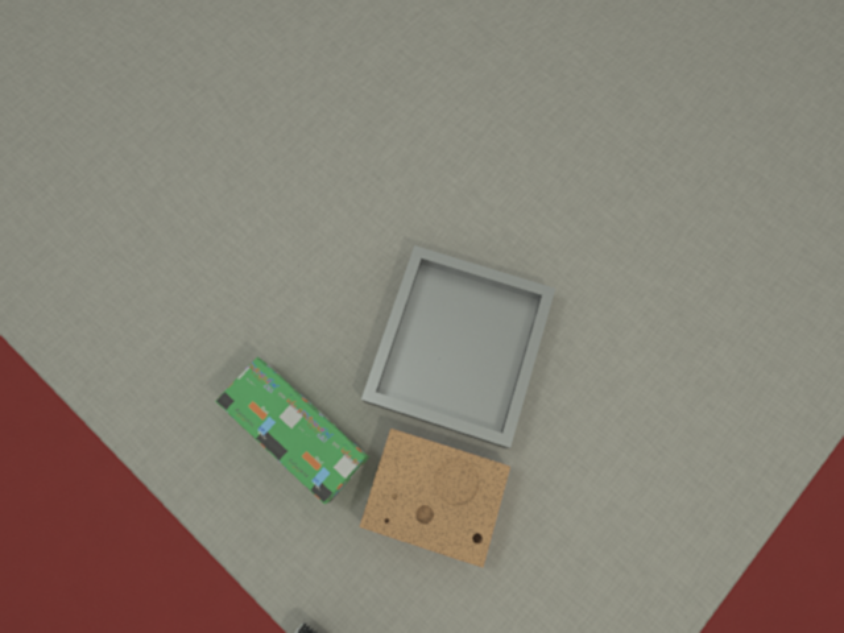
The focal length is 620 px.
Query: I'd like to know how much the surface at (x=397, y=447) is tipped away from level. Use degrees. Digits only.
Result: 0
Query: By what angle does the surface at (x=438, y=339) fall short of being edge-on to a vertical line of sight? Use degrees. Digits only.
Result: 90
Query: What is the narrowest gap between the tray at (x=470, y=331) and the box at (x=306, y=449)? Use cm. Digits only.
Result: 3
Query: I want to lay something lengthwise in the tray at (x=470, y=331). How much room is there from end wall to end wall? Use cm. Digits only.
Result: 12
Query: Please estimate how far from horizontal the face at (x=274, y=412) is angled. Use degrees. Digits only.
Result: 0
